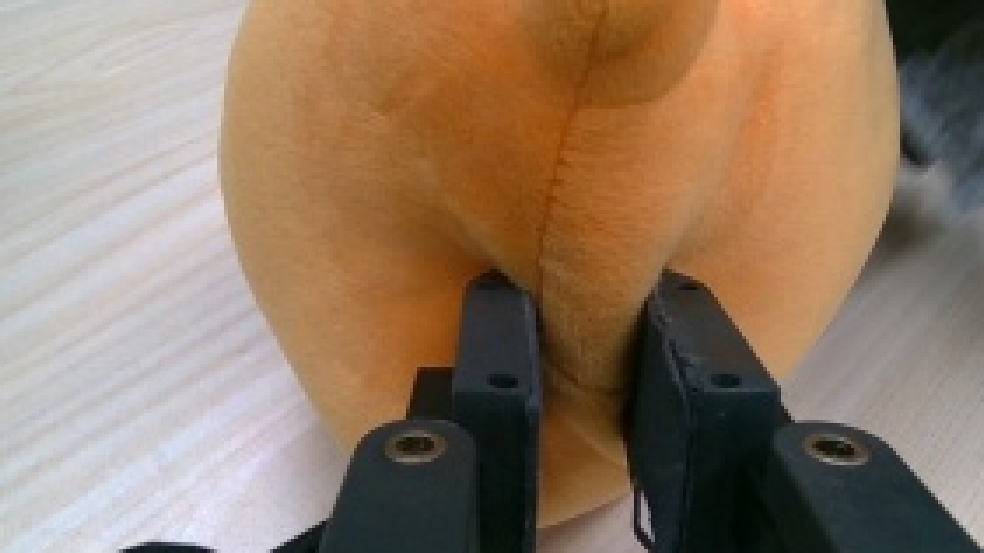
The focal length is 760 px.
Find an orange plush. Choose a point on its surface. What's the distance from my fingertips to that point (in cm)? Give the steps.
Where the fingertips would meet: pixel (579, 344), depth ≈ 11.4 cm
Orange plush: pixel (562, 82), depth ≈ 7.6 cm
Forward = object depth − fingertip depth = 7.6 − 11.4 = -3.8 cm
Right of the fingertips ≈ -0.5 cm
Down from the fingertips ≈ -2.9 cm
Straight-line distance = √(forward² + right² + down²) = √((-3.8)² + (-0.5)² + (-2.9)²) = 4.8 cm
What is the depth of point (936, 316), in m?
0.208
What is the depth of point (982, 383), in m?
0.194
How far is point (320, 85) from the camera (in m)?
0.087
